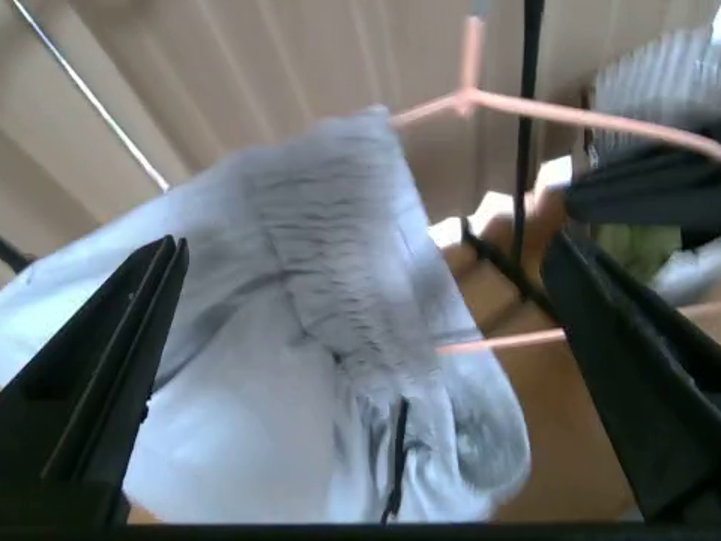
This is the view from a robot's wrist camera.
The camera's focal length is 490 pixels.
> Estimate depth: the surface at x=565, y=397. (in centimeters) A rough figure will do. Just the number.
115
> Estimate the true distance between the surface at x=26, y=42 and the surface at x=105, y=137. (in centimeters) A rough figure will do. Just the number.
14
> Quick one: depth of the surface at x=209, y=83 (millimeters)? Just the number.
710
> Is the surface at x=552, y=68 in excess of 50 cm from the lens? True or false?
True
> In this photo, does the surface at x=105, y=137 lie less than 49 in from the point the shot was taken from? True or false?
True
